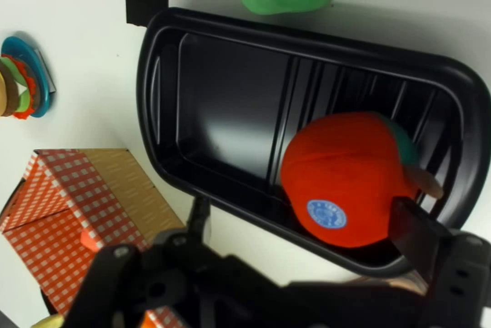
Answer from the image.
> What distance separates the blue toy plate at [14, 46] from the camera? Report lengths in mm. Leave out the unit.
410
